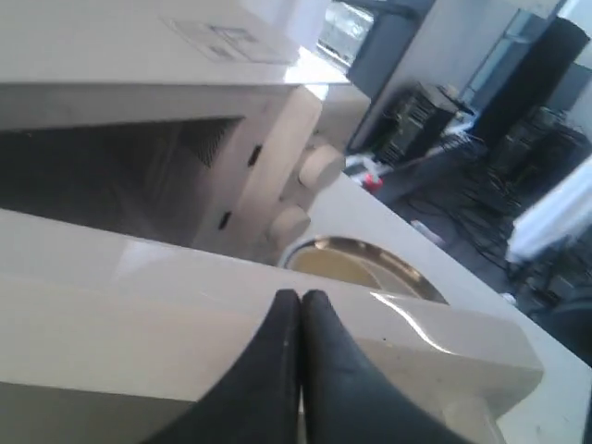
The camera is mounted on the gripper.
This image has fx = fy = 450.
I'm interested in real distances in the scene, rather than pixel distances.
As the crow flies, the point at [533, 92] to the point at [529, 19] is 1.5 feet.
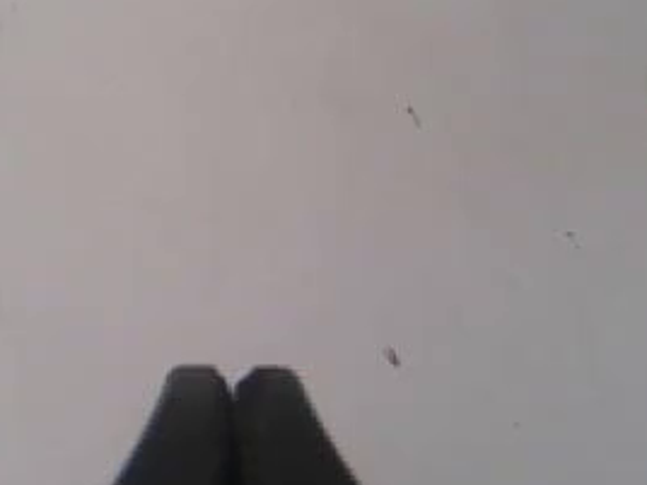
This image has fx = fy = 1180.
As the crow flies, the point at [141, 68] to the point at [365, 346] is 0.3 feet.
